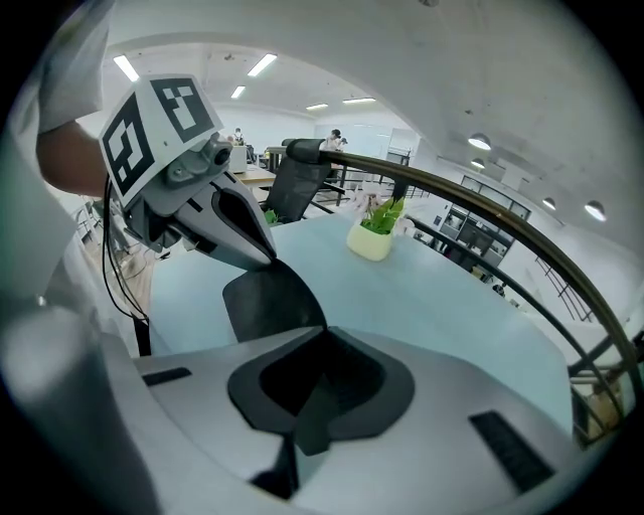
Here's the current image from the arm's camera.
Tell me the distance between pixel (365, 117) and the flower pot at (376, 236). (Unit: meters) 5.957 m
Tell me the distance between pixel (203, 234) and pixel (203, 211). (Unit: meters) 0.019 m
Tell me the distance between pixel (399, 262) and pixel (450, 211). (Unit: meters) 7.001 m
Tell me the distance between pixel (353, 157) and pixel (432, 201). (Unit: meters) 6.437 m
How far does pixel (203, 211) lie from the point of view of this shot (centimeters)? 9.6 cm
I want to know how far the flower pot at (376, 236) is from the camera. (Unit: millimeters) 365 mm
